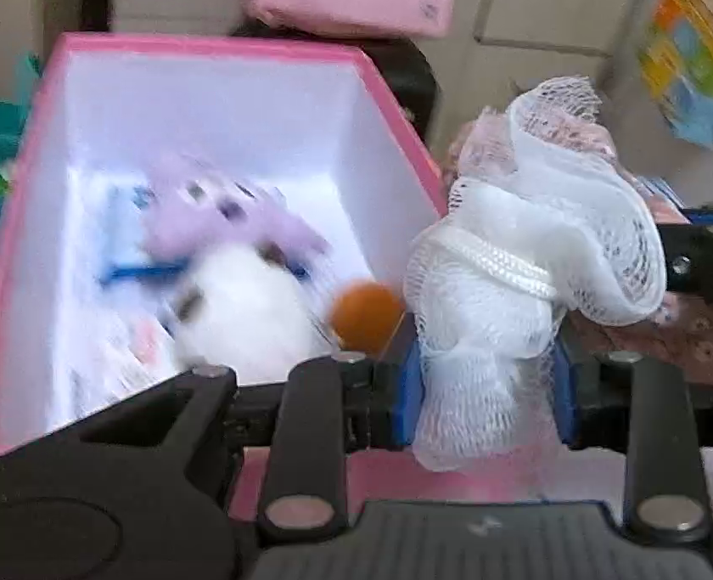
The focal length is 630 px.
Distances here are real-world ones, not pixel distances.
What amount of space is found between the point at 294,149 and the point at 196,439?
15.06 inches

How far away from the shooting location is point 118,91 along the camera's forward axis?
381mm

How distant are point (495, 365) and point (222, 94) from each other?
1.076 feet

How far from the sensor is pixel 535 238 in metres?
0.132

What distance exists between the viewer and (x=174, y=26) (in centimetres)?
101.7

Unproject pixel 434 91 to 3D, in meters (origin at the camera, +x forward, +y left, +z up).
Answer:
(0.988, -0.122, 0.321)

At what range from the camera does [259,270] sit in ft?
0.947

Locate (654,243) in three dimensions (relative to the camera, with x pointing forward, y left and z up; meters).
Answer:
(0.130, -0.066, 0.009)

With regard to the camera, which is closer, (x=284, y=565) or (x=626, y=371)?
(x=284, y=565)

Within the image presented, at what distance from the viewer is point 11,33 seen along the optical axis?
3.437ft

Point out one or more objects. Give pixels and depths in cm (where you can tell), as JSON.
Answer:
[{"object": "orange ball", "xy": [368, 316], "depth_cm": 34.3}, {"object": "open pink box", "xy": [16, 251], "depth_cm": 23.9}, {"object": "white mesh bath puff", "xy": [534, 243]}]

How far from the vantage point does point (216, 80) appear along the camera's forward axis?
0.393 meters

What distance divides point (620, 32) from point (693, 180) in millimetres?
412

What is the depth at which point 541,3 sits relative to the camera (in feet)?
3.767

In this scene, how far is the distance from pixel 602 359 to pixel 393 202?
271 millimetres

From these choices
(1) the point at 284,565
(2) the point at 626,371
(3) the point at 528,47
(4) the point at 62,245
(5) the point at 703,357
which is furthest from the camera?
(3) the point at 528,47

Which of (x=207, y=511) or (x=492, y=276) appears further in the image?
(x=492, y=276)

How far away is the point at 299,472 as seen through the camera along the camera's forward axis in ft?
0.252
